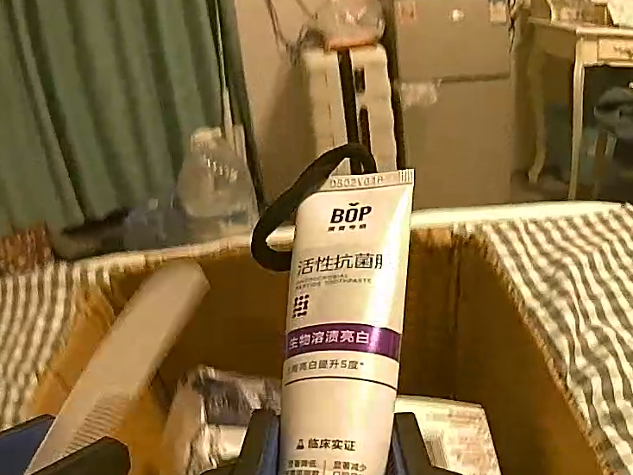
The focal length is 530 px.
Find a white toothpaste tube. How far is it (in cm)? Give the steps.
Position in the image: (341, 367)
Edges: (281, 390), (396, 398)
Apparent size = √((396 − 281)² + (398 − 390)²) = 115 px
True size ≈ 2.5 cm
Distance = focal length × true size ÷ apparent size = 530 × 2.5 ÷ 115 = 11.5 cm
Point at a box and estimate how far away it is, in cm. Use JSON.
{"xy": [496, 332], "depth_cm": 25.7}
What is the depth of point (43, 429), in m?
0.167
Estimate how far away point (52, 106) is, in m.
1.861
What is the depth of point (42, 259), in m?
1.696
